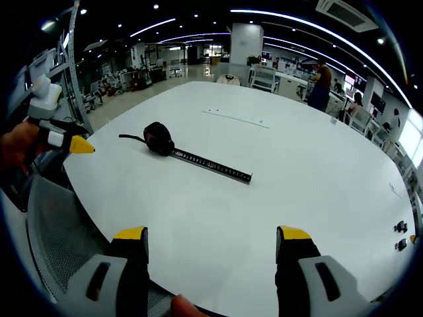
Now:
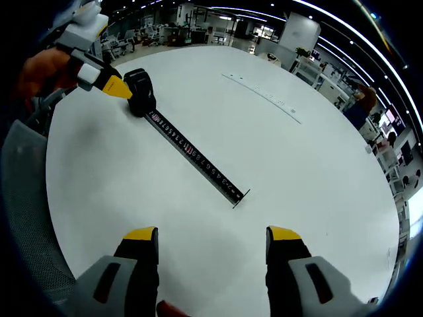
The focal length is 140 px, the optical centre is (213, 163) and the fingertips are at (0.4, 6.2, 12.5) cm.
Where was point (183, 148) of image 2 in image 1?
[206, 166]
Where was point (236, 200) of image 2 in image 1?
[247, 181]
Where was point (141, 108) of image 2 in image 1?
[166, 150]
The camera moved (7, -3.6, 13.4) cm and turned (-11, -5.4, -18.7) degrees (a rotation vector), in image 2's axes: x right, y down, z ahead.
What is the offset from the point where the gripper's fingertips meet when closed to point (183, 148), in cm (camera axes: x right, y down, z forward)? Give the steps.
Same point in image 1: (206, 166)
Lens distortion: small
With the camera's turn undone = (206, 166) rotated by (11, 5.4, 18.7) degrees = (223, 139)
Shift in x = 223 - 183 = 40 px
Pixels from centre = 223 - 213 = 10 px
Depth = (focal length · move right - pixels from centre · move ahead) / shift = (140 · 7 - 10 · 13.4) / 40 = (980 - 134) / 40 = 846 / 40 = 21.1 cm
Right of the camera ≈ -4.7 cm
Down from the camera ≈ -2.3 cm
From the fingertips = (right, down, depth) - fingertips = (-4.7, -2.3, 21.1) - (0.4, 6.2, 12.5) = (-5.1, -8.5, 8.6) cm
Between the fingers? no
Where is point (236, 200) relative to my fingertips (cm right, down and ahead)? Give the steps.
Same point in image 1: (247, 181)
Lens distortion: small
With the camera's turn undone = (247, 181) rotated by (11, 5.4, 18.7) degrees = (257, 167)
Shift in y = 167 - 200 = -33 px
Pixels from centre = 167 - 163 = 4 px
Depth = (focal length · move down - pixels from centre · move ahead) / shift = (140 · (-3.6) - 4 · 13.4) / (-33) = (-504 - 53.6) / (-33) = -557.6 / (-33) = 16.9 cm
Right of the camera = (x - centre x) · depth / focal length = (236 - 213) · 16.9 / 140 = 2.8 cm
Down from the camera = (y - centre y) · depth / focal length = (200 - 163) · 16.9 / 140 = 4.5 cm
From the fingertips = (right, down, depth) - fingertips = (2.8, 4.5, 16.9) - (0.4, 6.2, 12.5) = (2.4, -1.7, 4.4) cm
Between the fingers? no
